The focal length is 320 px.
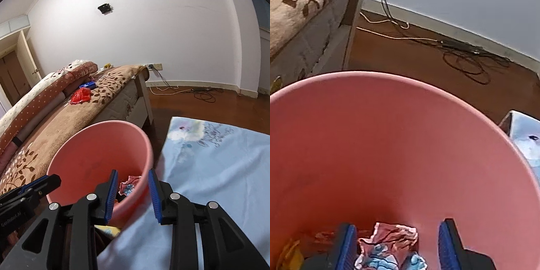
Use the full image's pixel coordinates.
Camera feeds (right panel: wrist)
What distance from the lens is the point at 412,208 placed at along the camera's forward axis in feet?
1.169

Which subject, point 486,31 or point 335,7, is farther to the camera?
point 486,31

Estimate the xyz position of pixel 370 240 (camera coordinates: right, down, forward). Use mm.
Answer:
(-37, 116, 334)

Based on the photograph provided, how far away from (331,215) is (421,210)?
10.4 cm

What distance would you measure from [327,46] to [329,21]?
0.074 metres

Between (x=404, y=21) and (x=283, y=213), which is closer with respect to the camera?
(x=283, y=213)

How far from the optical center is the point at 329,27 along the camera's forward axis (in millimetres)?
640

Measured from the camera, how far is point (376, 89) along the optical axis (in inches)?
10.93

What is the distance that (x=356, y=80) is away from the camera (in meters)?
0.266

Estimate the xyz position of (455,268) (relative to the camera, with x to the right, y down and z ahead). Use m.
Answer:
(0.015, 0.040, 0.090)

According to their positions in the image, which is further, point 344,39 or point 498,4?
point 498,4

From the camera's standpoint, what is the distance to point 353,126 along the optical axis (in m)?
0.293

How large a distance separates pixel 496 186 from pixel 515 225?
43 mm

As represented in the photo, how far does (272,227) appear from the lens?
275 millimetres

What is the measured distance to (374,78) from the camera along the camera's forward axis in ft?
0.888

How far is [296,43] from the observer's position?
45.6cm

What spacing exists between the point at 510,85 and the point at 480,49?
0.997 feet
